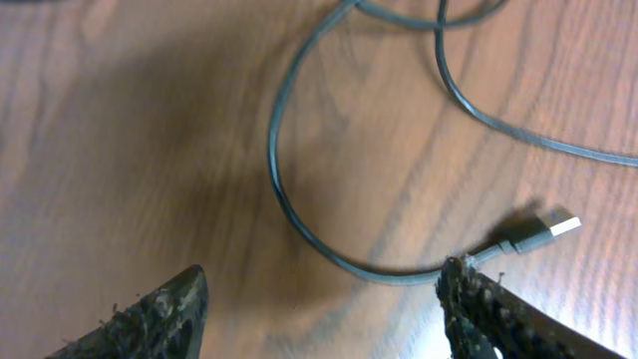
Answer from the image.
distance from camera to the spot at pixel x=445, y=287 (mm)? Answer in JSON. -> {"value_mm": 96}
camera to the spot at pixel x=553, y=184 distance pls
Use mm. Answer in JSON. -> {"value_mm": 169}
How far is the spot at pixel x=42, y=329 from where the picture was taken (mm)? Answer in JSON. -> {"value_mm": 177}
Is distance camera to the spot at pixel x=310, y=229 smaller than 80mm? Answer in JSON. -> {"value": false}
Find the distance between the spot at pixel x=532, y=258 and the camera. Use mm. Answer in JSON. -> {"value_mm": 162}
What's the camera's distance to the spot at pixel x=620, y=307 (mm)? Answer in JSON. -> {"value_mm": 155}
Estimate depth: the spot at pixel x=604, y=222. Use mm. Answer in JSON. -> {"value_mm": 163}
